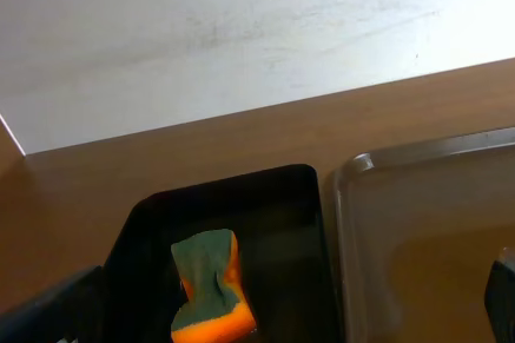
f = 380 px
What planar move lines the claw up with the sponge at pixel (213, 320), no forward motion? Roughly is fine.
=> The alignment correction needed for the sponge at pixel (213, 320) in the tool frame is 58 mm to the left and 146 mm down.
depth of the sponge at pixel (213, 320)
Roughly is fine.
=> The range from the camera to the sponge at pixel (213, 320) is 259 mm.
